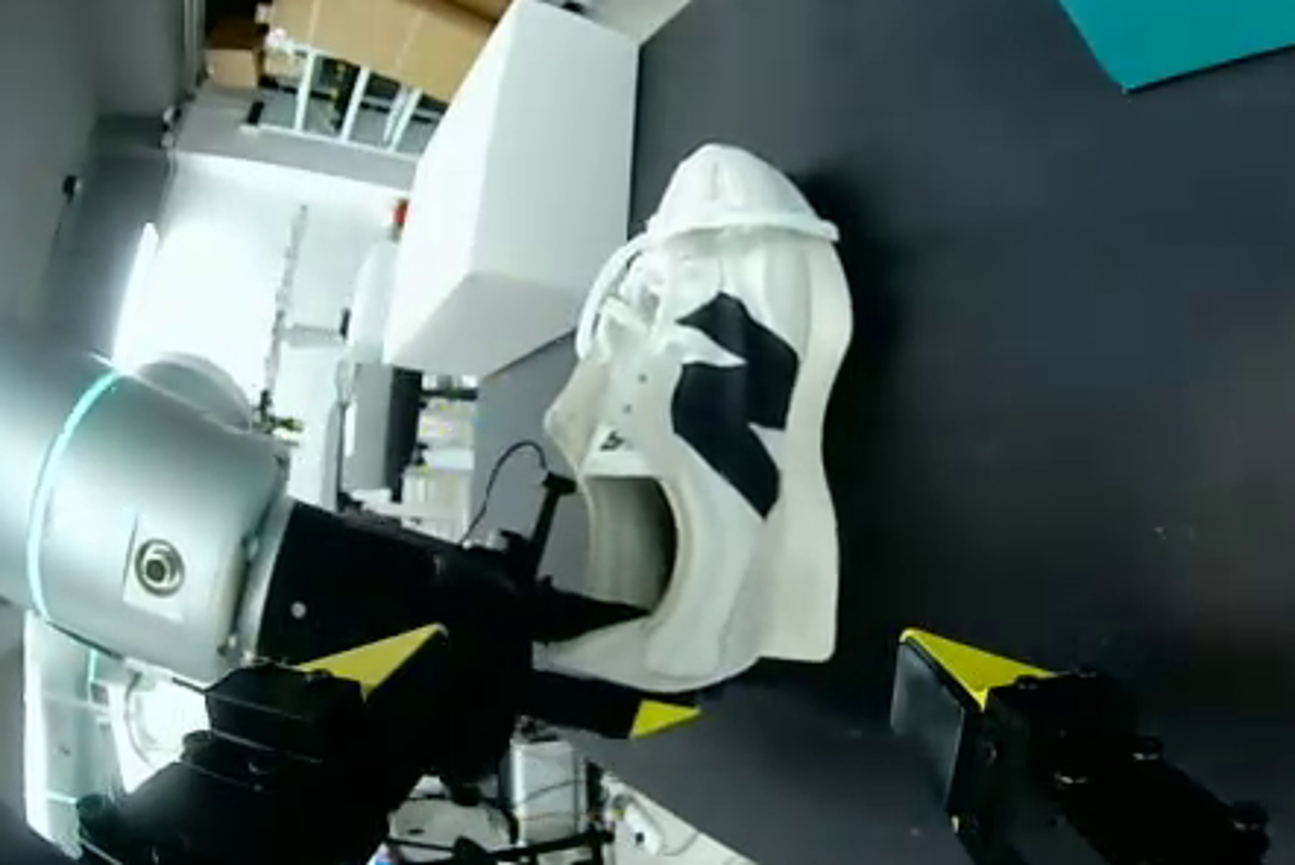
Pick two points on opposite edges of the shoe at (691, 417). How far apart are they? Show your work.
True size: about 12.6 cm
Edges: (549, 410), (821, 425)
Size in the image = sqrt((821 - 549)^2 + (425 - 410)^2) = 272 px
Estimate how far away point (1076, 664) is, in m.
0.201
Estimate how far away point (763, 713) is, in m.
0.339
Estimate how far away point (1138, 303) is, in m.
0.196
